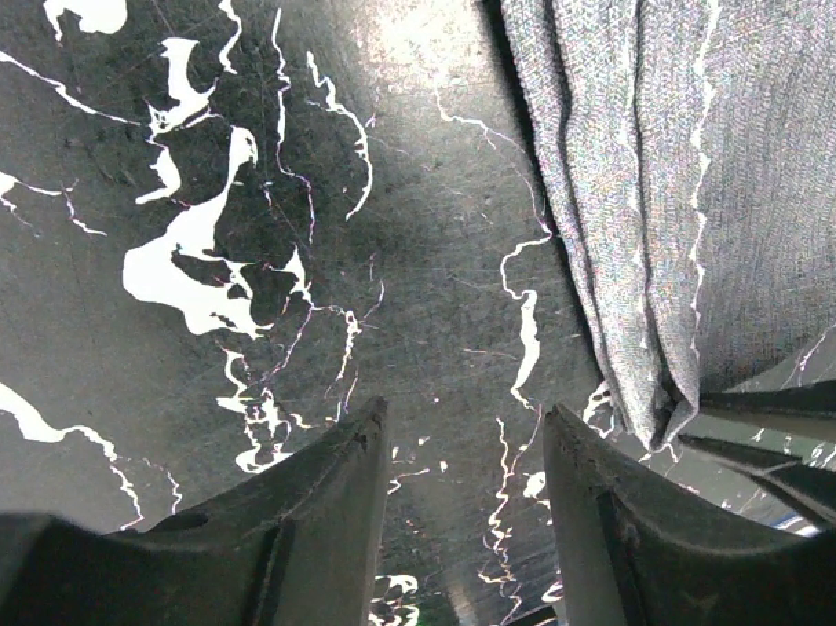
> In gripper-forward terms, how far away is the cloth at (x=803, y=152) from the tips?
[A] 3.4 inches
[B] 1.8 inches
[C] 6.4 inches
[A] 3.4 inches
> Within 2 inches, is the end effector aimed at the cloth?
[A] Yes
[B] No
[B] No
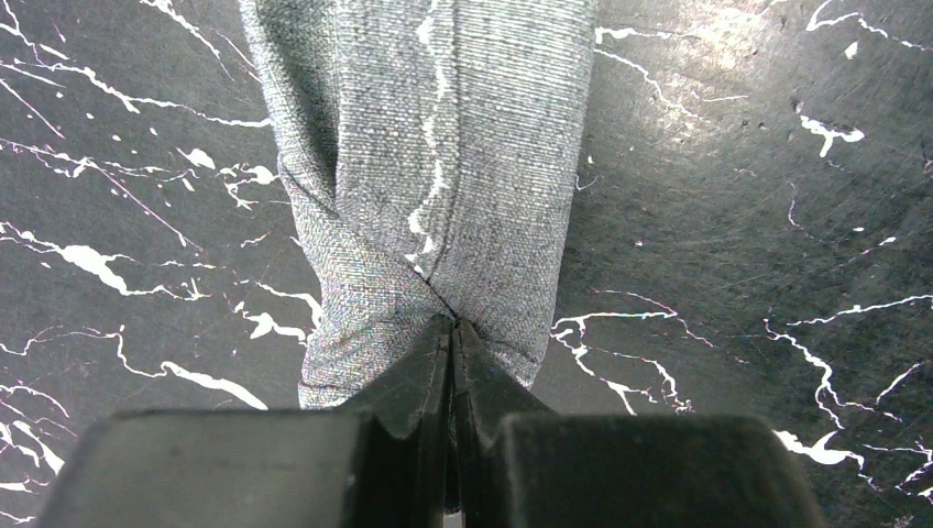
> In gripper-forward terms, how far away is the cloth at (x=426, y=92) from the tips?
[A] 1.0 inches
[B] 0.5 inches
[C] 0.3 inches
[A] 1.0 inches
